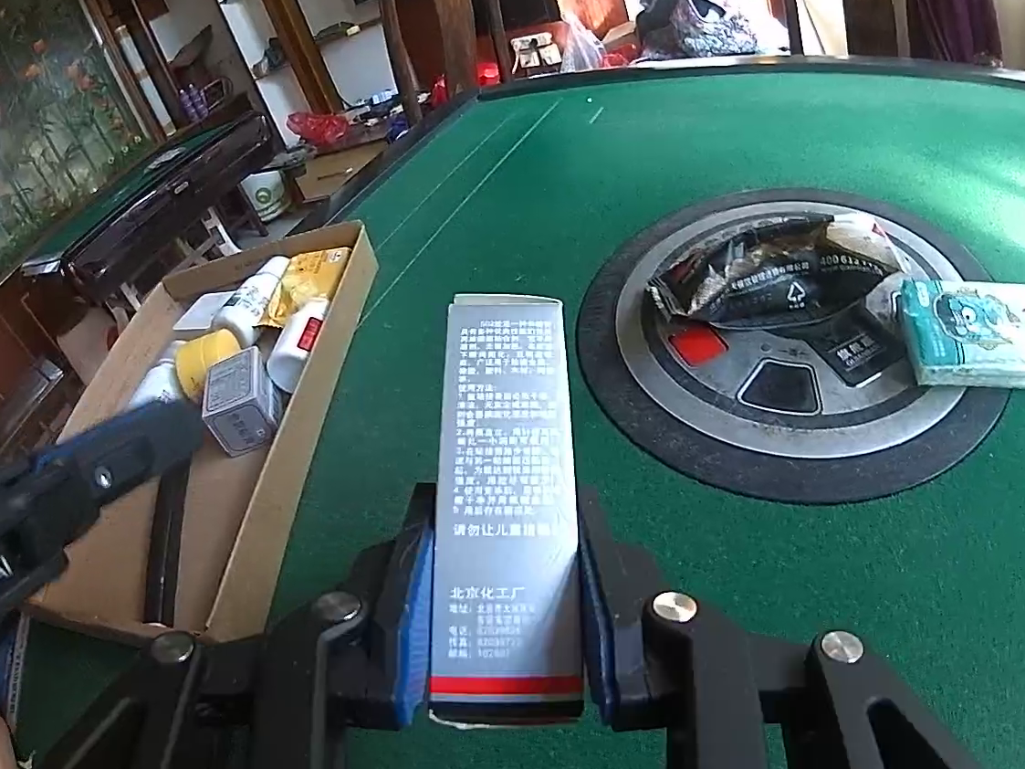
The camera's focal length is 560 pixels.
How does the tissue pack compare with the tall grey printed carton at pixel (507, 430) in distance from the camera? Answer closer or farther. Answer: Farther
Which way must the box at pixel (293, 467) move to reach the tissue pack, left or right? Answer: Right
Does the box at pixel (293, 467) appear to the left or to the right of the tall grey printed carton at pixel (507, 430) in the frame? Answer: Left
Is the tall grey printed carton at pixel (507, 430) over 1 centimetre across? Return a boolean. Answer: True
